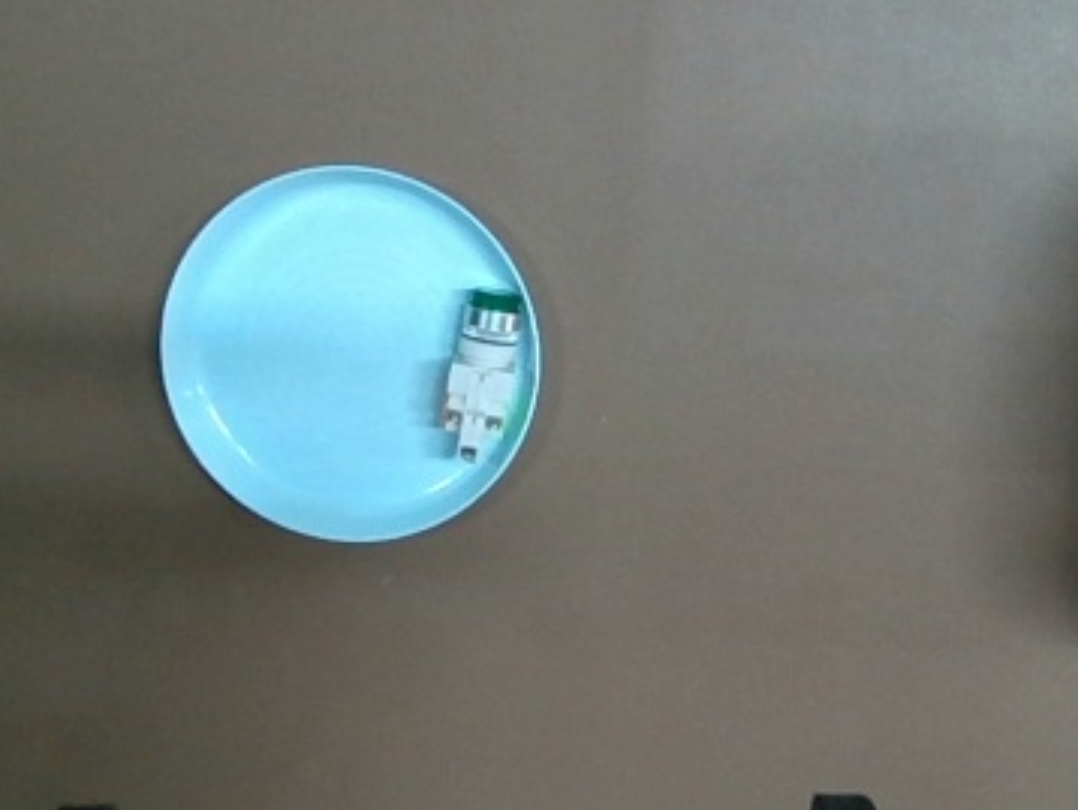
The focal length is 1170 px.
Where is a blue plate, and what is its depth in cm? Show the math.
Position in the image: (311, 314)
Edge pixels: (215, 218), (485, 488)
Size in pixels = √((485 − 215)² + (488 − 218)²) = 382 px
Actual size ≈ 18.5 cm
Depth = focal length × actual size / size in pixels = 1170 × 18.5 / 382 = 56.7 cm
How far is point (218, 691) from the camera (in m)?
0.622
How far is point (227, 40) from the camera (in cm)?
55.4
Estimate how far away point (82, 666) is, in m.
0.622
